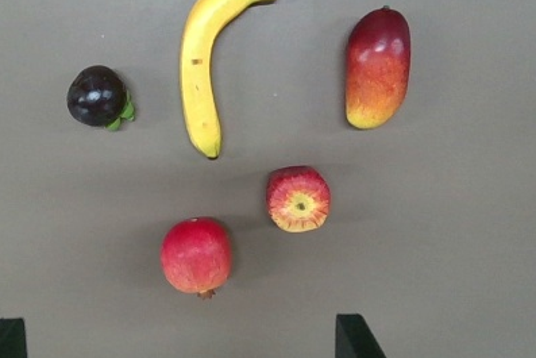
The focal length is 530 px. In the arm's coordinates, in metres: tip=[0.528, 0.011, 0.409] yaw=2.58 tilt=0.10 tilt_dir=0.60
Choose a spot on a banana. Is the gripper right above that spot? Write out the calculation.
Banana: at (223, 2)
Spot straight below the gripper: (222, 123)
Error right in the picture ≈ 0.004 m
Error up in the picture ≈ 0.124 m
Picture right, in the arm's axes = (cos(yaw), sin(yaw)) = (cos(2.58), sin(2.58)) = (-0.846, 0.533)
Picture up, in the arm's axes = (-sin(yaw), cos(yaw)) = (-0.533, -0.846)
Move = error right × picture right + error up × picture up = 0.004 × (-0.846, 0.533) + 0.124 × (-0.533, -0.846) = (-0.069, -0.103) m
Target = tip + move = (0.528, 0.011) + (-0.069, -0.103) = (0.459, -0.092) m
Length of the move = √((-0.069)² + (-0.103)²) = 0.124 m
Lined up (within 0.02 m)? 0.124 ≥ 0.02, so no
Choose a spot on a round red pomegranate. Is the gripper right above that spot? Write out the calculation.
Round red pomegranate: at (196, 249)
Spot straight below the gripper: (222, 123)
Error right in the picture ≈ -0.029 m
Error up in the picture ≈ -0.125 m
Picture right, in the arm's axes = (cos(yaw), sin(yaw)) = (cos(2.58), sin(2.58)) = (-0.846, 0.533)
Picture up, in the arm's axes = (-sin(yaw), cos(yaw)) = (-0.533, -0.846)
Move = error right × picture right + error up × picture up = -0.029 × (-0.846, 0.533) + (-0.125) × (-0.533, -0.846) = (0.091, 0.090) m
Target = tip + move = (0.528, 0.011) + (0.091, 0.090) = (0.619, 0.101) m
Length of the move = √(0.091² + 0.090²) = 0.128 m
Lined up (within 0.02 m)? 0.128 ≥ 0.02, so no
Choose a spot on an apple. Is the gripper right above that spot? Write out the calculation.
Apple: at (299, 192)
Spot straight below the gripper: (222, 123)
Error right in the picture ≈ 0.077 m
Error up in the picture ≈ -0.066 m
Picture right, in the arm's axes = (cos(yaw), sin(yaw)) = (cos(2.58), sin(2.58)) = (-0.846, 0.533)
Picture up, in the arm's axes = (-sin(yaw), cos(yaw)) = (-0.533, -0.846)
Move = error right × picture right + error up × picture up = 0.077 × (-0.846, 0.533) + (-0.066) × (-0.533, -0.846) = (-0.030, 0.097) m
Target = tip + move = (0.528, 0.011) + (-0.030, 0.097) = (0.498, 0.108) m
Length of the move = √((-0.030)² + 0.097²) = 0.102 m
Lined up (within 0.02 m)? 0.102 ≥ 0.02, so no
